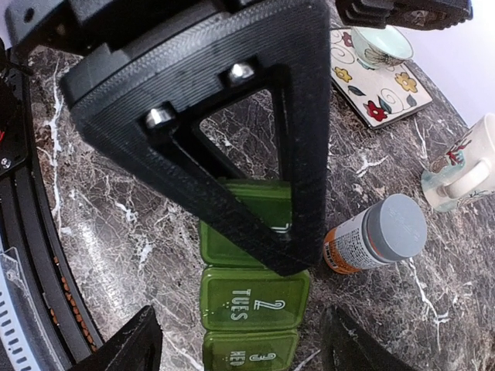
Seen from the wrist camera, the bottle is offset from the fingertips by 10.5 cm to the right.
To point straight at the green pill box at (x=264, y=351), the robot's hand shifts in its camera picture down.
The forward distance from the fingertips along the gripper's axis to the mug at (x=458, y=179) is 13.4 cm.
Relative to the camera, the bottle sits at a depth of 16.9 cm.
Before approaching the mug at (x=458, y=179), the arm must first move 22.7 cm to the right and 0.2 cm up.
The green pill box at (x=264, y=351) sits 9.5 cm from the camera.
